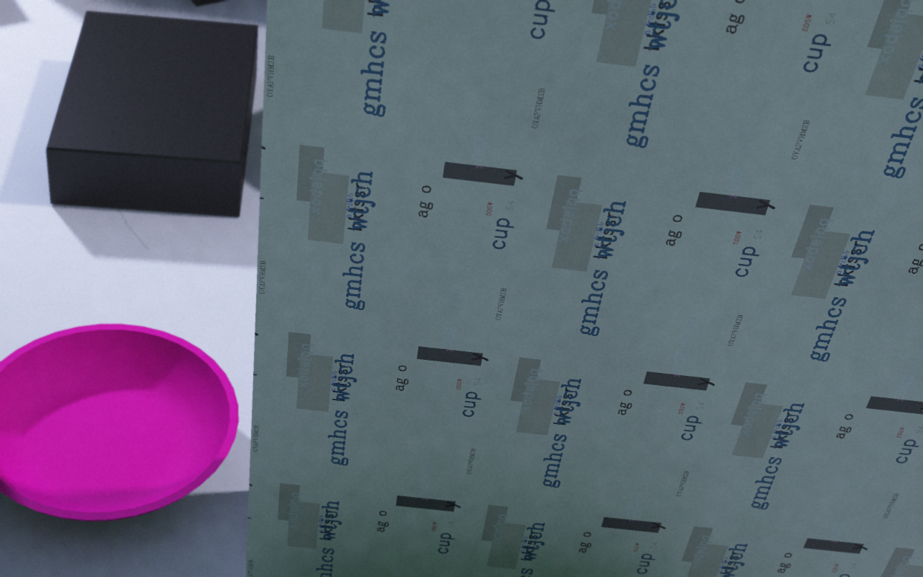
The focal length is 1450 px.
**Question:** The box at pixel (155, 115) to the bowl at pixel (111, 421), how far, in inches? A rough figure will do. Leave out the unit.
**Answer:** 6

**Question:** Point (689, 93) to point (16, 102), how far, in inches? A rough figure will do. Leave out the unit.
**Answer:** 16

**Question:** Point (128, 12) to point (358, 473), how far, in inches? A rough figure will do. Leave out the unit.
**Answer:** 14

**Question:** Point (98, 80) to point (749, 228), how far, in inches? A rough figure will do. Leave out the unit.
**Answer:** 14

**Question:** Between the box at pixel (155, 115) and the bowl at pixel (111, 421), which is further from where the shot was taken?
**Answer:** box

